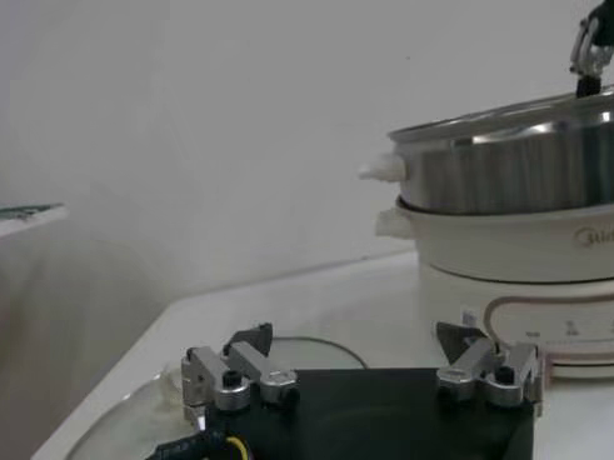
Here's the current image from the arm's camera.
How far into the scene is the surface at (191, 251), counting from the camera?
That's 76.7 cm.
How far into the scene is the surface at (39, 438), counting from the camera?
That's 87.8 cm.
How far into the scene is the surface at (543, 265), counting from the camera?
That's 29.4 cm.
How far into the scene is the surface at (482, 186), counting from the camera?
That's 30.9 cm.
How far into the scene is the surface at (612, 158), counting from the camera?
That's 25.6 cm.
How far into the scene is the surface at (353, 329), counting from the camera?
That's 49.7 cm.
